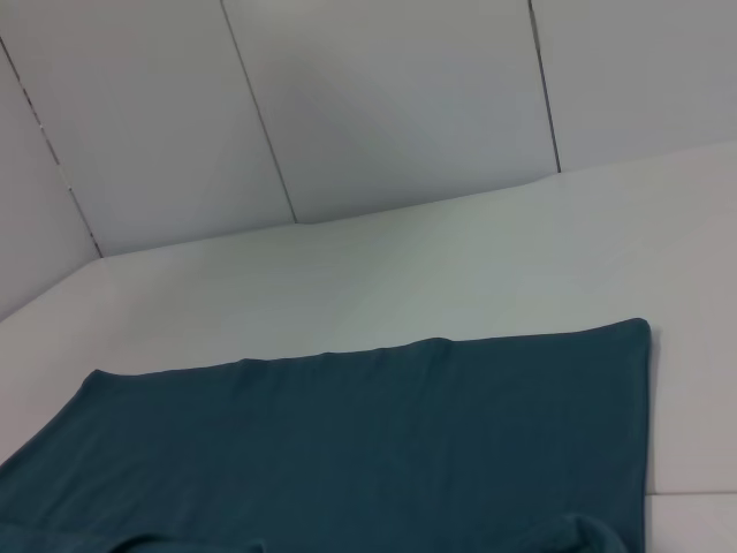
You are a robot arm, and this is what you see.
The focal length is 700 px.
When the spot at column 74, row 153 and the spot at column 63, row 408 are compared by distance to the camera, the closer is the spot at column 63, row 408.
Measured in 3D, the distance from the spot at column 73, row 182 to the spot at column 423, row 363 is eighty-one centimetres.
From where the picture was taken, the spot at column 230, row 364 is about sixty-six centimetres away.
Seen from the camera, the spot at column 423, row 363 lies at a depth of fifty-six centimetres.
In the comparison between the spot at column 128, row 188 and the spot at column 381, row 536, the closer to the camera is the spot at column 381, row 536.
